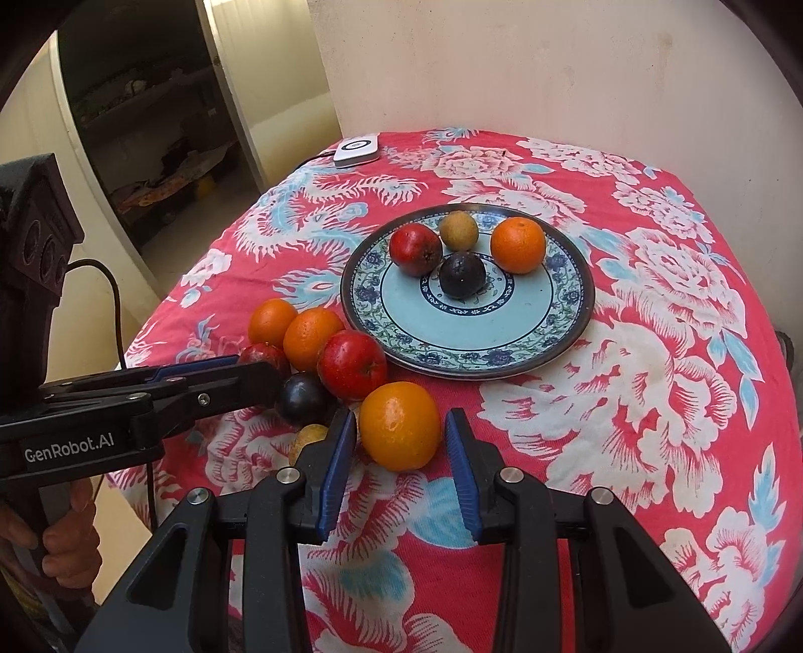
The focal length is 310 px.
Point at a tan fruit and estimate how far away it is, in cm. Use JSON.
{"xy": [458, 230], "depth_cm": 18.5}
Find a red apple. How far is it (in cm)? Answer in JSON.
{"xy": [415, 249], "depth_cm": 17.2}
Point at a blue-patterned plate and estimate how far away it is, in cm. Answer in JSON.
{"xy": [552, 322], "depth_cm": 14.9}
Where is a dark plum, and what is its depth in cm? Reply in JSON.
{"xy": [462, 276], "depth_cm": 16.2}
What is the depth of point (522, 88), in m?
0.299
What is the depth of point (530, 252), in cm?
15.9
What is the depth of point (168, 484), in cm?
12.5
